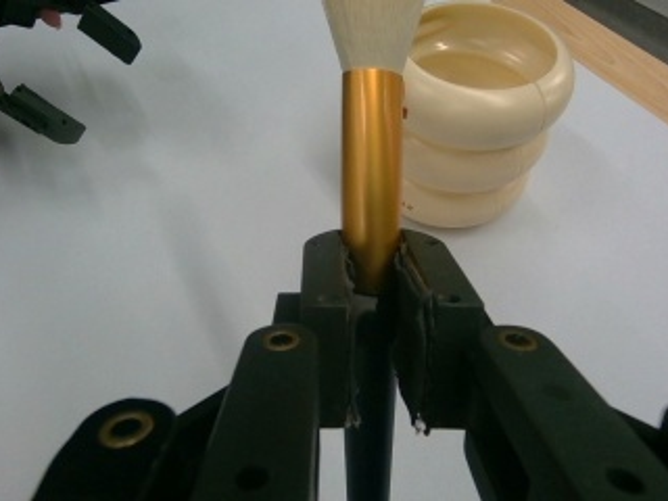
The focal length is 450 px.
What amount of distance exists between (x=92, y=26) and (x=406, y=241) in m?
0.299

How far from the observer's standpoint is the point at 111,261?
0.272m

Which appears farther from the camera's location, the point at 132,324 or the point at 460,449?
the point at 132,324

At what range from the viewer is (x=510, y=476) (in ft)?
0.205

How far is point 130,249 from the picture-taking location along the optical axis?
27.7 centimetres

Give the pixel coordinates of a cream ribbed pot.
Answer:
(483,115)

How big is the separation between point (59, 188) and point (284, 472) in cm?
32.1

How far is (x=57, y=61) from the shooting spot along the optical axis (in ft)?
1.245

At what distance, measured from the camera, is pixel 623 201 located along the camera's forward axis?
29.6 cm

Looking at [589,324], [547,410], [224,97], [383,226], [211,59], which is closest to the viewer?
[547,410]

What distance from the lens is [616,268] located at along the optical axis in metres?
0.267

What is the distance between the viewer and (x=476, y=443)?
0.074 m

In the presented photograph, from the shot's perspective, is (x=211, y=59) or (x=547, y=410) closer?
(x=547, y=410)

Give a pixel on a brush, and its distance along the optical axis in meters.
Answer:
(370, 157), 0.095 meters

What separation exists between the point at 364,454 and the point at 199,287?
18.5 cm

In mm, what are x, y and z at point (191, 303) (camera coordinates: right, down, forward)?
(-81, 30, 256)

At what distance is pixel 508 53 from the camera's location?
25.7cm

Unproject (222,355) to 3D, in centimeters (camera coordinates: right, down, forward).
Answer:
(-5.9, 5.6, 23.9)

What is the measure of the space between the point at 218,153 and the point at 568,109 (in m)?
0.266
